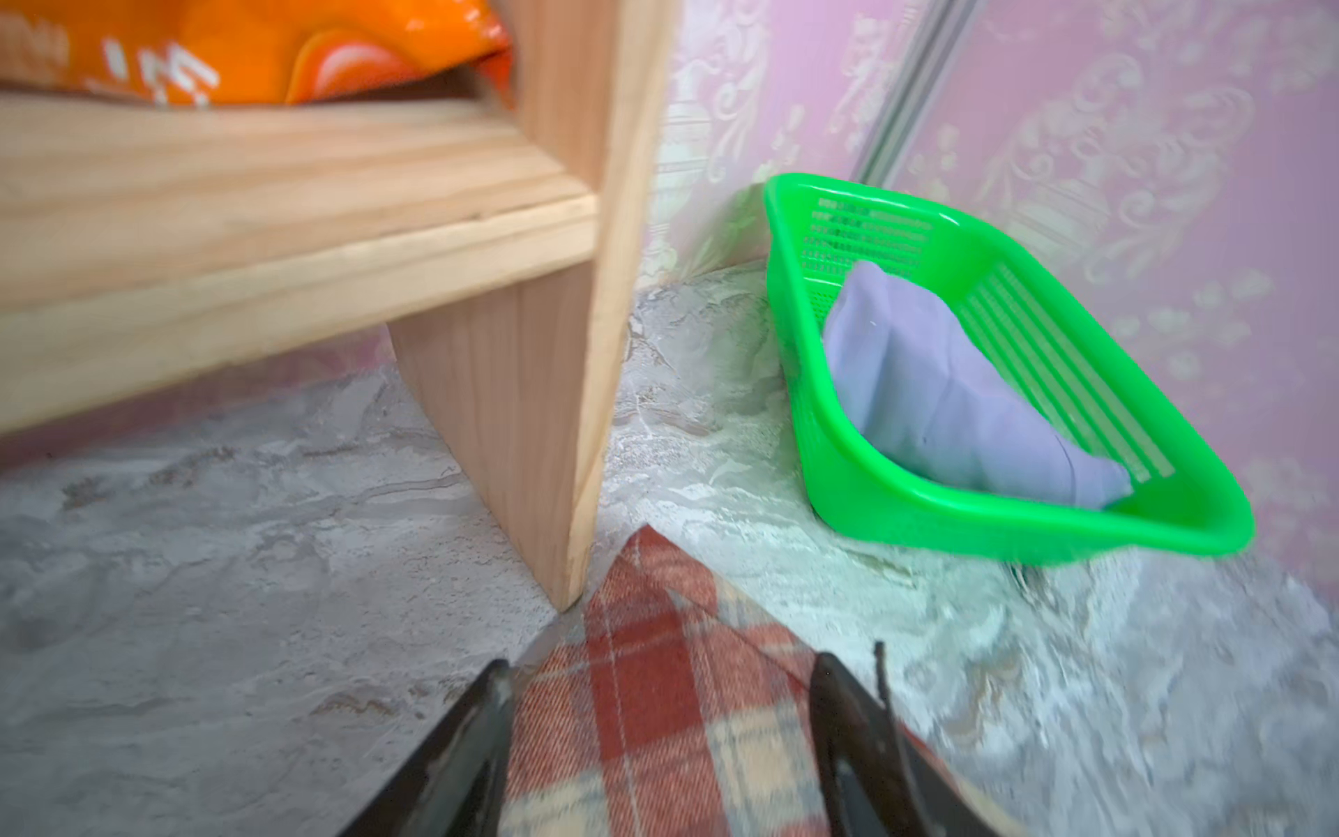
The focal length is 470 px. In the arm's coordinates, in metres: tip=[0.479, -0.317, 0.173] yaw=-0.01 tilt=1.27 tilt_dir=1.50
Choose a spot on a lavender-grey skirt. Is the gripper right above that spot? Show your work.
Lavender-grey skirt: pixel (942, 391)
Spot straight below the gripper: (593, 809)
Offset right in the picture ≈ 0.198 m
Offset up in the picture ≈ 0.194 m
Picture right, in the arm's axes = (cos(yaw), sin(yaw)) = (cos(-0.01), sin(-0.01)) = (1.000, -0.010)
Picture up, in the arm's axes = (-sin(yaw), cos(yaw)) = (0.010, 1.000)
Move = offset right × picture right + offset up × picture up = 0.198 × (1.000, -0.010) + 0.194 × (0.010, 1.000) = (0.200, 0.192) m
New position = tip + move = (0.479, -0.317) + (0.200, 0.192) = (0.679, -0.125) m
Length of the move = √(0.200² + 0.192²) = 0.277 m
Lined up (within 0.02 m)? 0.277 ≥ 0.02, so no
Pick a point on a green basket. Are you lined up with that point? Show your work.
Green basket: pixel (798, 347)
Spot straight below the gripper: (593, 809)
Offset right in the picture ≈ 0.097 m
Offset up in the picture ≈ 0.201 m
Picture right, in the arm's axes = (cos(yaw), sin(yaw)) = (cos(-0.01), sin(-0.01)) = (1.000, -0.010)
Picture up, in the arm's axes = (-sin(yaw), cos(yaw)) = (0.010, 1.000)
Move = offset right × picture right + offset up × picture up = 0.097 × (1.000, -0.010) + 0.201 × (0.010, 1.000) = (0.099, 0.200) m
New position = tip + move = (0.479, -0.317) + (0.099, 0.200) = (0.578, -0.117) m
Length of the move = √(0.099² + 0.200²) = 0.223 m
Lined up (within 0.02 m)? 0.223 ≥ 0.02, so no
